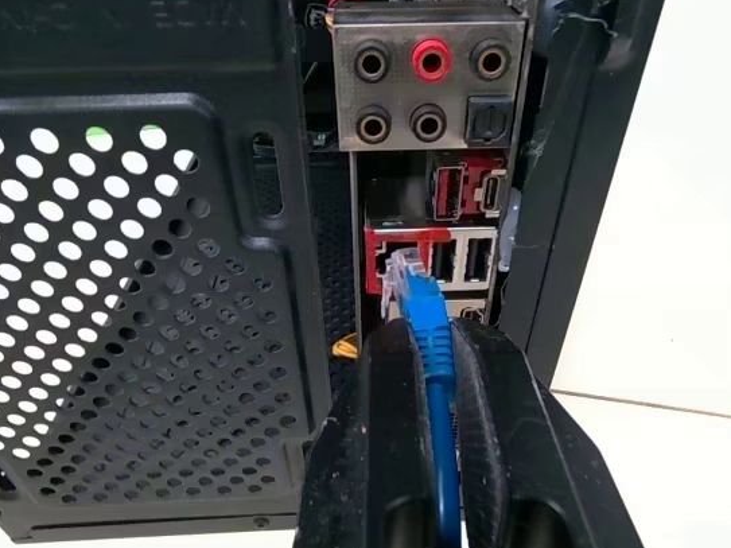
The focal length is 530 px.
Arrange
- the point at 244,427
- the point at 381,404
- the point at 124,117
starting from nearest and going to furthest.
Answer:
the point at 381,404, the point at 124,117, the point at 244,427

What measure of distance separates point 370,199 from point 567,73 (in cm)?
5.0

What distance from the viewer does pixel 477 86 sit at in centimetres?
10.6

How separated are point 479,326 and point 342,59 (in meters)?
0.055

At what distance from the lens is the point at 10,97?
0.096 metres

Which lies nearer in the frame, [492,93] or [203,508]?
[492,93]

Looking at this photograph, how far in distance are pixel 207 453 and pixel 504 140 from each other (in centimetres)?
12.5

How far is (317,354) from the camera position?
142 mm

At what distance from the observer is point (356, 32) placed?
9.7 cm

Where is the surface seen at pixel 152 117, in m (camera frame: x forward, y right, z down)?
(0.099, -0.039, -0.029)

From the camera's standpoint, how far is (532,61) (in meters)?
0.103

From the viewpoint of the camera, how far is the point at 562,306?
13.2 cm

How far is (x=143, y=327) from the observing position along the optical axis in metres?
0.130

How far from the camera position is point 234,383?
0.473ft

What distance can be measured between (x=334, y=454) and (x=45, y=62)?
0.083 metres

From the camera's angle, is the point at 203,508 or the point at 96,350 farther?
the point at 203,508

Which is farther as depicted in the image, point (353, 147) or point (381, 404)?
point (353, 147)

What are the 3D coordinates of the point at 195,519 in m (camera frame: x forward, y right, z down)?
(0.189, -0.061, 0.088)

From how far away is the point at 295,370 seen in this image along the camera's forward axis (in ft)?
0.471

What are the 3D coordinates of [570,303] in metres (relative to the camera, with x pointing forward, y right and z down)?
(0.132, 0.051, 0.007)

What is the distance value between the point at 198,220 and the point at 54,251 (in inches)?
1.29

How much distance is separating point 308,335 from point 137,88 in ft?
0.227

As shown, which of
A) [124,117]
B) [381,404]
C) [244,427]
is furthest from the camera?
[244,427]
